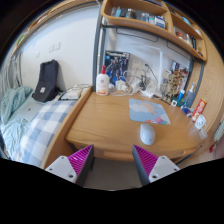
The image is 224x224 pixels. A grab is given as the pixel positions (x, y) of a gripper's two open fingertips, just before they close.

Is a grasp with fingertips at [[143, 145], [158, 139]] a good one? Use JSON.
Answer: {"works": false, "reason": "slips"}

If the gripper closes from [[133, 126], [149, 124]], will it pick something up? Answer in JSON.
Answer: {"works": false, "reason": "slips"}

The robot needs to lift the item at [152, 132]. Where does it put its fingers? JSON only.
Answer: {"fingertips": [[138, 132], [155, 137]]}

